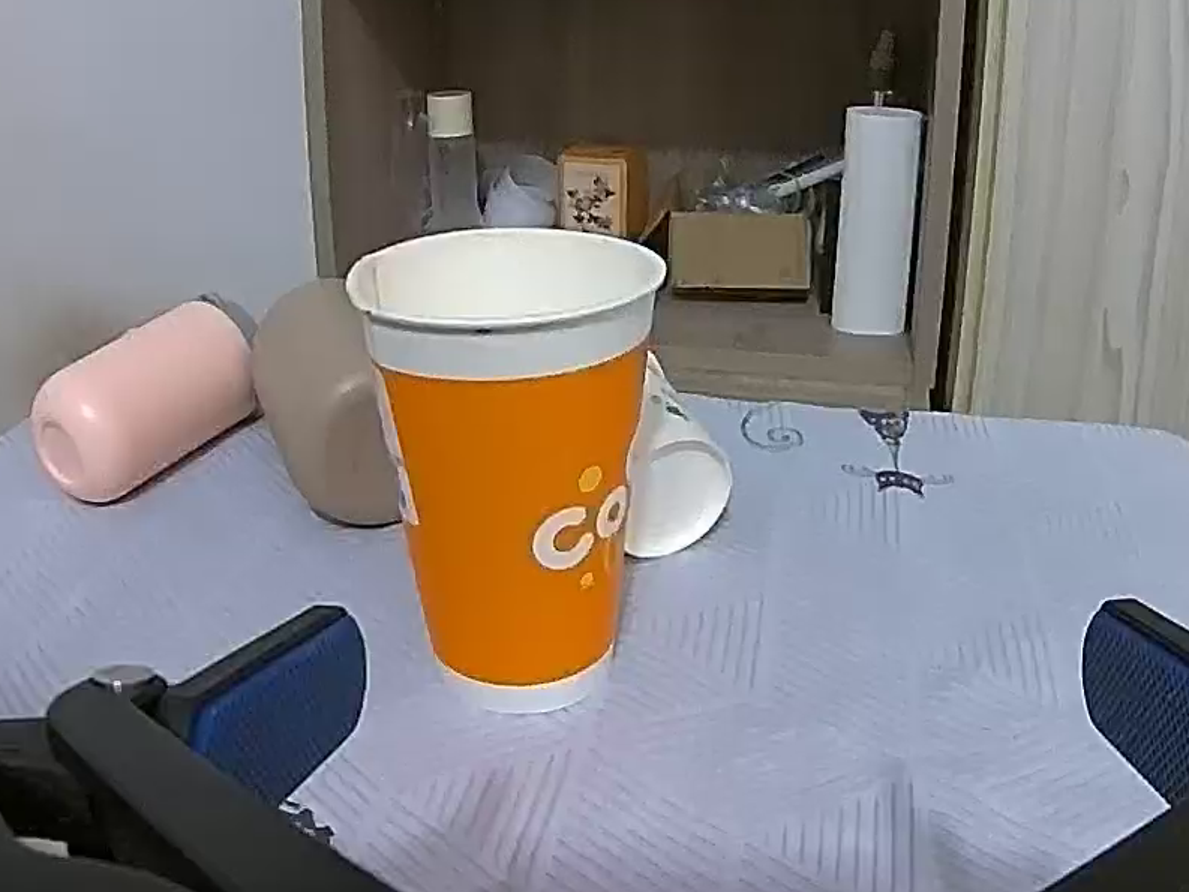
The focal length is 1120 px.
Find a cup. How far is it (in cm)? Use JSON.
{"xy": [504, 341], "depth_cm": 27.6}
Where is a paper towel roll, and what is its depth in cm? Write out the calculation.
Position in the image: (879, 137)
Opposite edges: (868, 333), (885, 106)
Size in pixels = √((885 - 868)² + (333 - 106)²) = 228 px
Physical size ≈ 18.0 cm
Distance from the camera = focal length · physical size / size in pixels = 1120 · 18.0 / 228 = 88.4 cm
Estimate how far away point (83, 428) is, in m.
0.404
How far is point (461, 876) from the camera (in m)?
0.265
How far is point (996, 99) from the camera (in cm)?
68.8
